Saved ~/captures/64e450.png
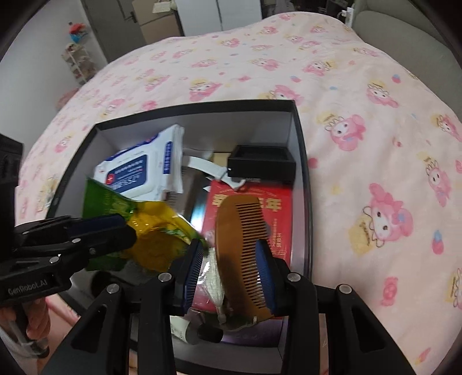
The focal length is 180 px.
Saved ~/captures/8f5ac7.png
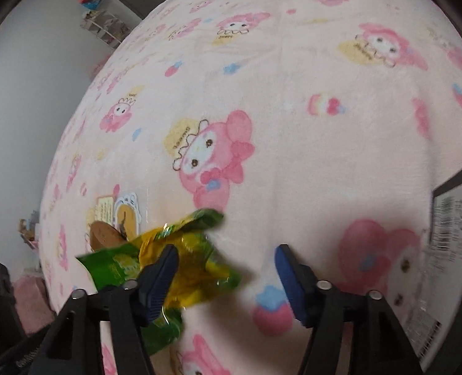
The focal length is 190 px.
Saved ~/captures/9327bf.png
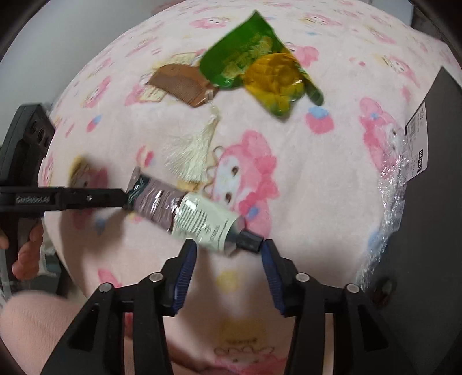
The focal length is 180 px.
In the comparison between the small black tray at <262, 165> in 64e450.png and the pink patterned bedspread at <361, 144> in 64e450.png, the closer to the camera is the small black tray.
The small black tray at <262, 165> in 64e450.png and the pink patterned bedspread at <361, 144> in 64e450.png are 16.9 centimeters apart.
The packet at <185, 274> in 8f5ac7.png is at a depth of 11.1 centimeters.
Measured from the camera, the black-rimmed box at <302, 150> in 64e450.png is 13.0 centimeters away.
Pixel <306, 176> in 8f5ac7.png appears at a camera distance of 10.8 centimeters.
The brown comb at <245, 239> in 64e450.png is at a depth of 15.9 centimeters.
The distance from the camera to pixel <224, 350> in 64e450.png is 10.8 centimeters.
